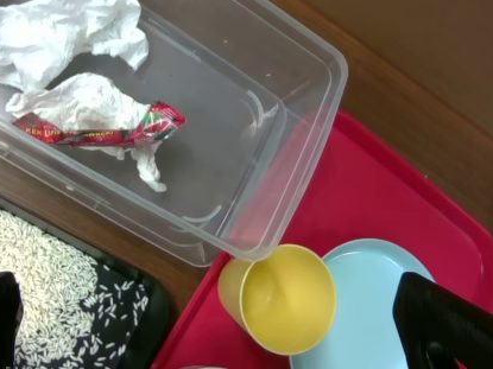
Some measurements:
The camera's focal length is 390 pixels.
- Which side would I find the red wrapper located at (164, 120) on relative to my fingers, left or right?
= left
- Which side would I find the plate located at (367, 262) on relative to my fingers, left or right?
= right
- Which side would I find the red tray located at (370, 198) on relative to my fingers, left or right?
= right
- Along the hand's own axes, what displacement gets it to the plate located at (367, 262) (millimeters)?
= 162 right / 200 down / 236 forward
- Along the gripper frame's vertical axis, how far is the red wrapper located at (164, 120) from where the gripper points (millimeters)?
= 35 down
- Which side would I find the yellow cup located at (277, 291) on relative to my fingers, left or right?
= right
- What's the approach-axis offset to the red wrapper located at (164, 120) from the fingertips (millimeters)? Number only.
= 213
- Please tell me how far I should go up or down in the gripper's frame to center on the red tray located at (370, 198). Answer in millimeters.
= 152 down
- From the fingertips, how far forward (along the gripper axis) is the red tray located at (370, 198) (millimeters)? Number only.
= 283
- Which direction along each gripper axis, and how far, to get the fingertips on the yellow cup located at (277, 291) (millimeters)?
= 56 right / 172 down / 170 forward
